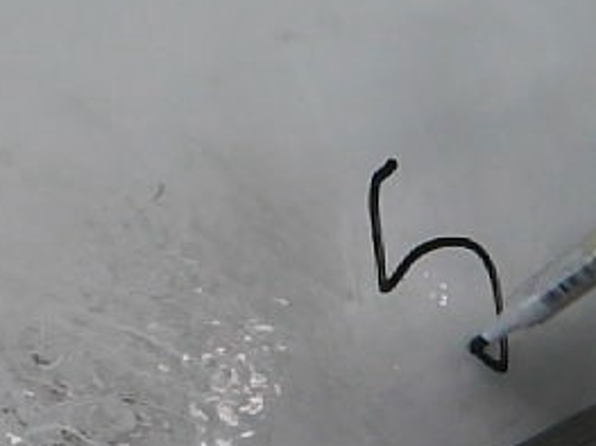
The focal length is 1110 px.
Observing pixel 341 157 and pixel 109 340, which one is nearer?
pixel 109 340

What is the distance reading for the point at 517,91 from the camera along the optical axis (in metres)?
0.464

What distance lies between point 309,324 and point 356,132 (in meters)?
0.077

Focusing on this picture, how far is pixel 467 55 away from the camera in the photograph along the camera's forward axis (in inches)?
17.81

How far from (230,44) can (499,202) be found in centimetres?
12.7

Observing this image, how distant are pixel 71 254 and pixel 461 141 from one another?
175mm

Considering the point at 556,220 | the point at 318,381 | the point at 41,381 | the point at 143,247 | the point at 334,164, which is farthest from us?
the point at 556,220

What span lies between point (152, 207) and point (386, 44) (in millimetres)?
128

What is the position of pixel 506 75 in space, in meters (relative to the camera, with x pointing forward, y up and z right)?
(0.462, 0.059, 0.082)

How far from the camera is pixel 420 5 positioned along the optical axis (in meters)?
0.443

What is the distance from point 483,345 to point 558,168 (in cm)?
9.2

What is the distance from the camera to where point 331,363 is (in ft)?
1.219

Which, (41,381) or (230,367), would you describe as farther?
(230,367)

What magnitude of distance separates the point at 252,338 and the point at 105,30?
109 millimetres

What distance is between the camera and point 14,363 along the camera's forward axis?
12.00 inches

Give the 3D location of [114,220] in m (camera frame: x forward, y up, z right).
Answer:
(0.337, 0.001, -0.056)

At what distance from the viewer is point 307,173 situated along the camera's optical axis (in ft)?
1.271

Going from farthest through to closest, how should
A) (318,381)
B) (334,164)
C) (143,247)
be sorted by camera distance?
(334,164)
(318,381)
(143,247)

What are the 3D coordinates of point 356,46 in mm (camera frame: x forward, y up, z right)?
(417, 65, 21)

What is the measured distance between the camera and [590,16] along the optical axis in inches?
19.89

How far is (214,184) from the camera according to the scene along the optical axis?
0.363 meters

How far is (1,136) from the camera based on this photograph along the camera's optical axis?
1.053 ft
